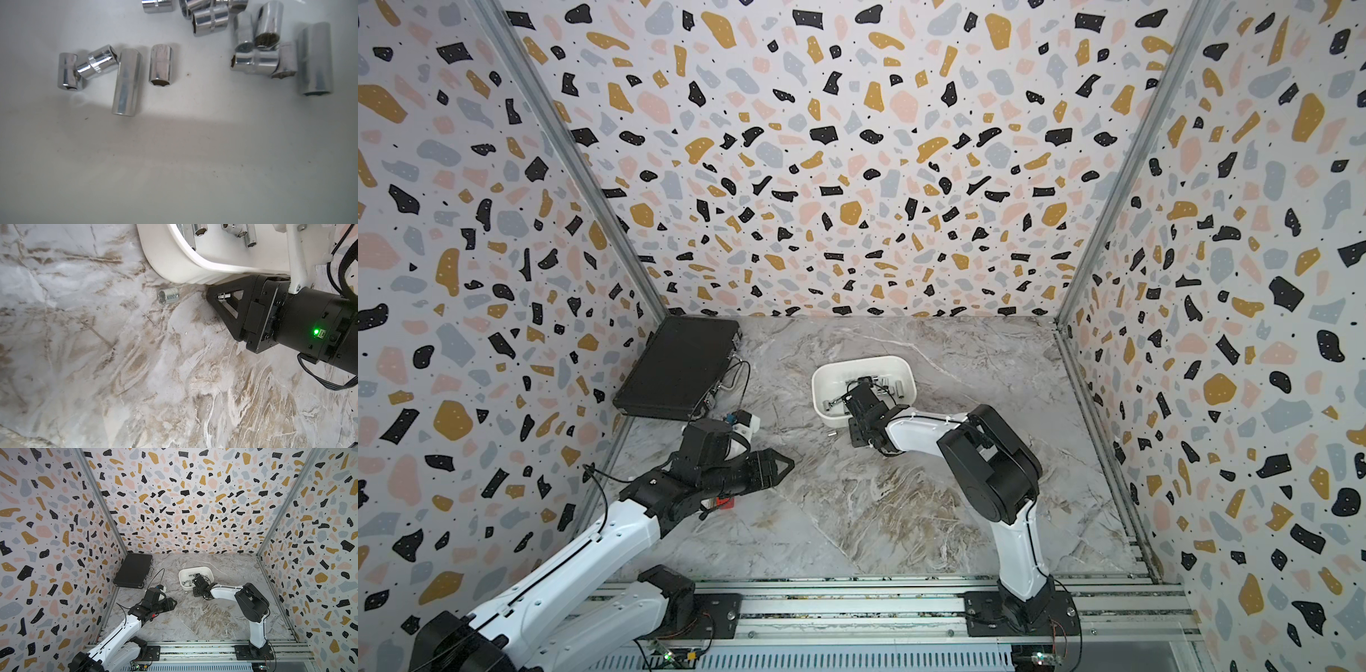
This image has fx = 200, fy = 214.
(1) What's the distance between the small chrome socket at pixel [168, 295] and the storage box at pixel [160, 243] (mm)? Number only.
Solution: 50
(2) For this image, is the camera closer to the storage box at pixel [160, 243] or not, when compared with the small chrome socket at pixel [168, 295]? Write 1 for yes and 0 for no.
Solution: 1
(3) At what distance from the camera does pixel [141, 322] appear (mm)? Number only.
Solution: 216
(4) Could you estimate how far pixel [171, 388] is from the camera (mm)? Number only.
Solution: 221
